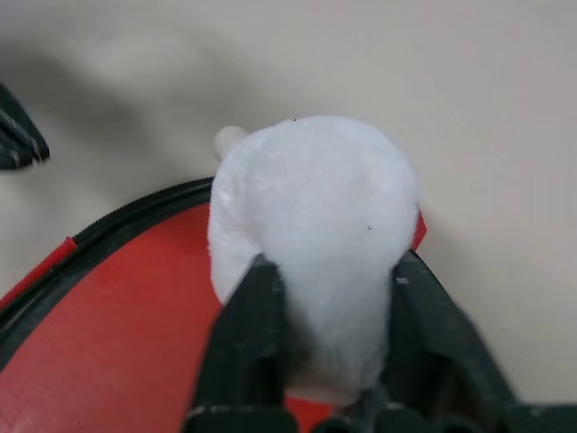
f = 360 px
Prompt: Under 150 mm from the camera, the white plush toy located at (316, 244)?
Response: yes

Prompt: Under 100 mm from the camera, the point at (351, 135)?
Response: yes

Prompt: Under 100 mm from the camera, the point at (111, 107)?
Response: no

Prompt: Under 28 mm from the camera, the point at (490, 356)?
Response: no

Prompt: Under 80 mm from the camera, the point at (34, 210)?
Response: no

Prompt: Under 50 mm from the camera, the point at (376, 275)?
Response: no

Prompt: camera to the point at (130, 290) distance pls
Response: ~144 mm

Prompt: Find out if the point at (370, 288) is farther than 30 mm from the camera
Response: yes

